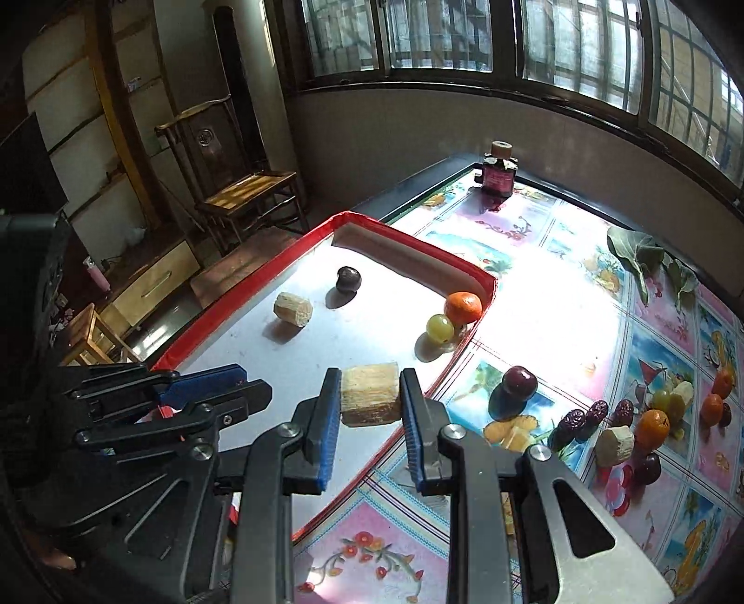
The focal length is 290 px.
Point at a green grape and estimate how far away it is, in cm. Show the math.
Position in the image: (440, 328)
Endpoints: (431, 316), (448, 341)
Size in pixels = √((448 - 431)² + (341 - 316)²) = 30 px
Actual size ≈ 2.5 cm
Distance = focal length × actual size / size in pixels = 290 × 2.5 / 30 = 24.2 cm
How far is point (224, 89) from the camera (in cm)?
111.1
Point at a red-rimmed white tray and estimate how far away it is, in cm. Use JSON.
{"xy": [409, 278], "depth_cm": 29.8}
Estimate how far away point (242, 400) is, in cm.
13.1
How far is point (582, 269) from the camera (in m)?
0.289
